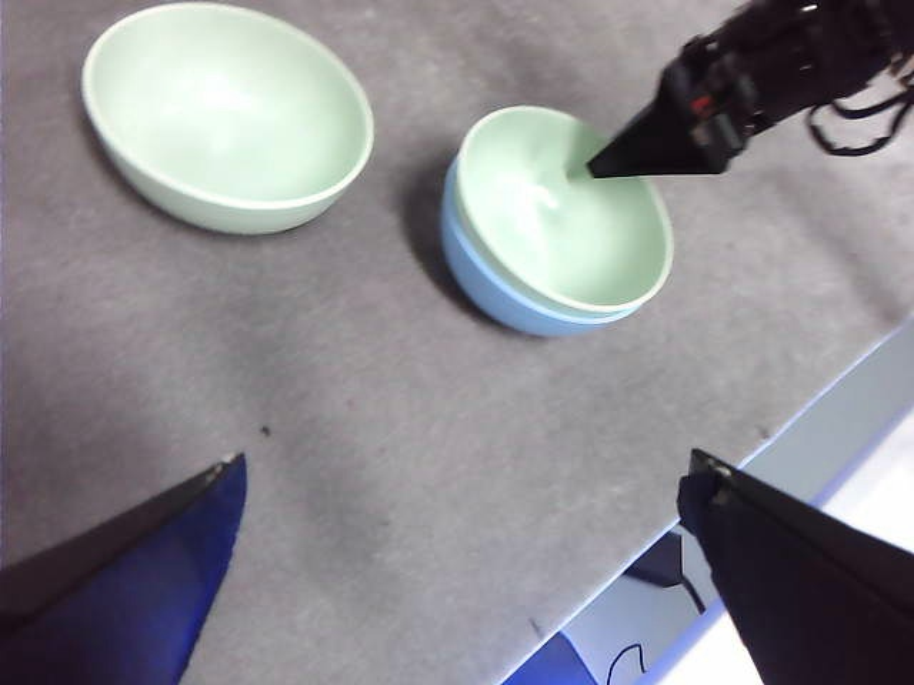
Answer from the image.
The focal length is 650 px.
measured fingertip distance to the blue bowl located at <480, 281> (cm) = 23.0
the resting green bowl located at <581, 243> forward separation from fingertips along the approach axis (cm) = 31.0
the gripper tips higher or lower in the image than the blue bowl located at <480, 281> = lower
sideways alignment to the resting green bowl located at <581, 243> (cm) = 7.6 right
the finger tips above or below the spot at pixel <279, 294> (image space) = below
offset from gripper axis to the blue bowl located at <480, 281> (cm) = 0.7 right; 2.1 down
